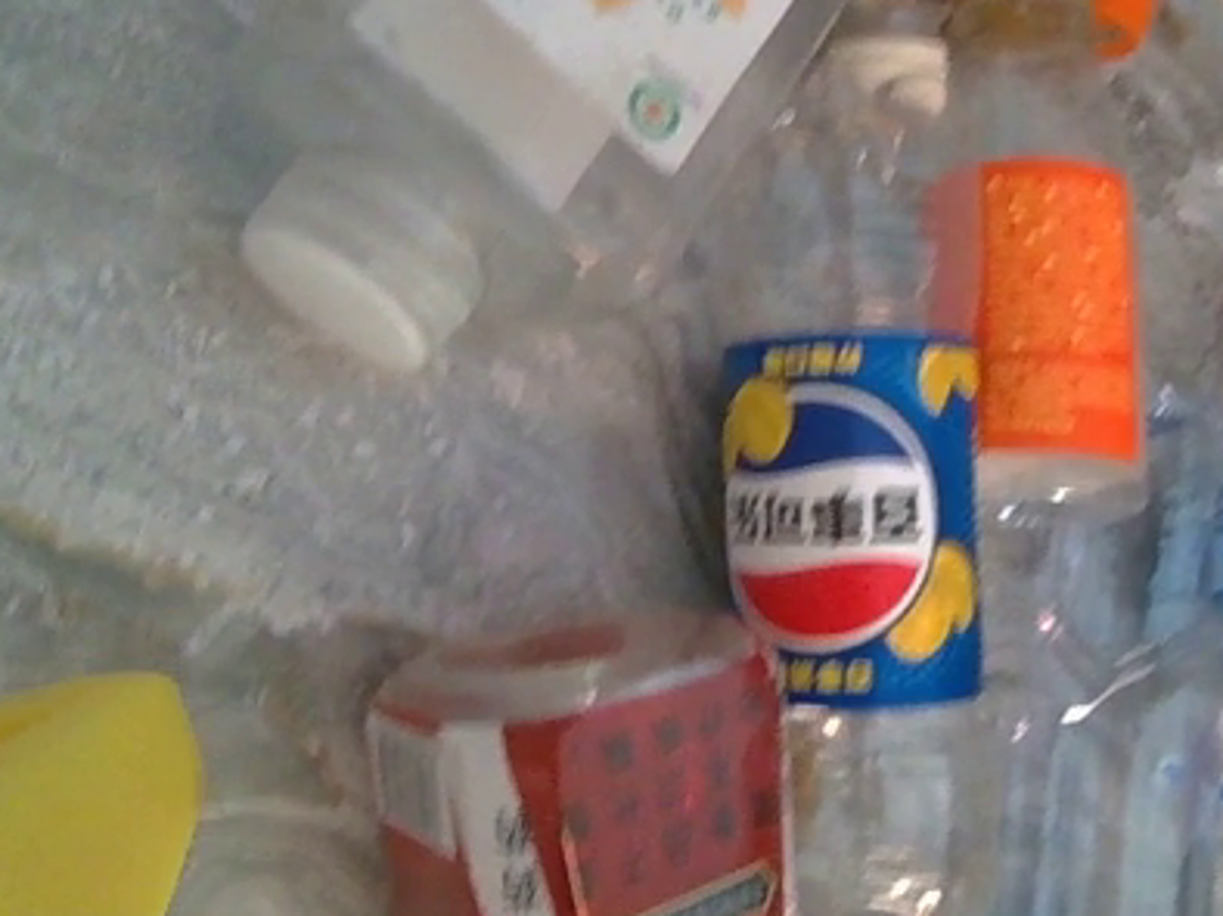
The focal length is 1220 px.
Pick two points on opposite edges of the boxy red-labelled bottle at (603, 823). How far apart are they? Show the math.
Real span ≈ 7.1 cm
Edge pixels: (383, 831), (780, 817)
Apparent span = √((780 - 383)² + (831 - 817)²) = 397 px
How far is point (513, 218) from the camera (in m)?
0.22
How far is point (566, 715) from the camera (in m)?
0.19
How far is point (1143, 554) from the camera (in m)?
0.36
